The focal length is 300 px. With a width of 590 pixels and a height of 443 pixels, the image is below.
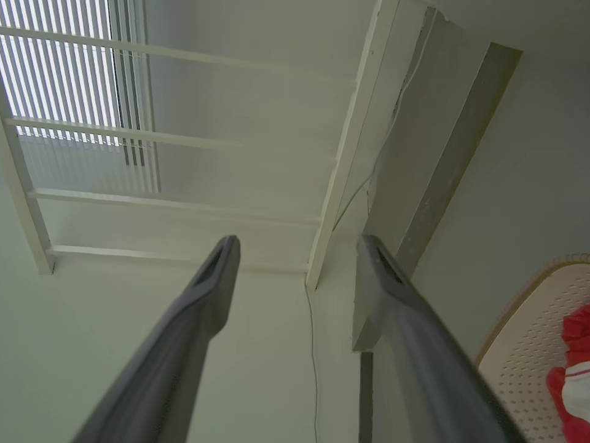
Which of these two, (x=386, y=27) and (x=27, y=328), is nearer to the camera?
(x=386, y=27)

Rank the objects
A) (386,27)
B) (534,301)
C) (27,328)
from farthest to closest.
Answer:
1. (27,328)
2. (386,27)
3. (534,301)

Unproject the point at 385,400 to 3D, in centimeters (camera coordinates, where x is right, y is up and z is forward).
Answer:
(28.1, -55.2, 92.7)

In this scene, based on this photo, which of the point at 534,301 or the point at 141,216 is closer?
the point at 534,301

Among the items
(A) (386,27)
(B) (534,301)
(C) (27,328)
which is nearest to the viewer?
(B) (534,301)

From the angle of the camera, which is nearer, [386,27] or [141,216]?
[386,27]

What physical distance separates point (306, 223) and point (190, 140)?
38.8 cm

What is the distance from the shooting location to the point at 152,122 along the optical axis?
81.9 centimetres

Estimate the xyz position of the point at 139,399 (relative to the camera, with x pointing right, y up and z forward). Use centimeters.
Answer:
(-2.9, -3.3, 5.5)

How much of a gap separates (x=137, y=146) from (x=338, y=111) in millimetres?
611

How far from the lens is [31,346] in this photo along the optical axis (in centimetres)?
84.1

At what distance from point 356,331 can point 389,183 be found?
1.647 ft

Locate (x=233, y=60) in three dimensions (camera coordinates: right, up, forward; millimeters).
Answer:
(-133, 347, 641)

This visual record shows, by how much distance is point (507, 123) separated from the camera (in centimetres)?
57.4

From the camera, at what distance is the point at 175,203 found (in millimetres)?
830

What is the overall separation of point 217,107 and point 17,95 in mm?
490

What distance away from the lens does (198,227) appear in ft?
3.299

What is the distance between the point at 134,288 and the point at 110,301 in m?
0.077

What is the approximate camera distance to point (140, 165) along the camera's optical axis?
2.998ft

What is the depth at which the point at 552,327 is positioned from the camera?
386 millimetres

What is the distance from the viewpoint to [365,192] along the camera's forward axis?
110.6cm

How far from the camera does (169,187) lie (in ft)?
3.283

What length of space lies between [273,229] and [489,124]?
2.236 feet
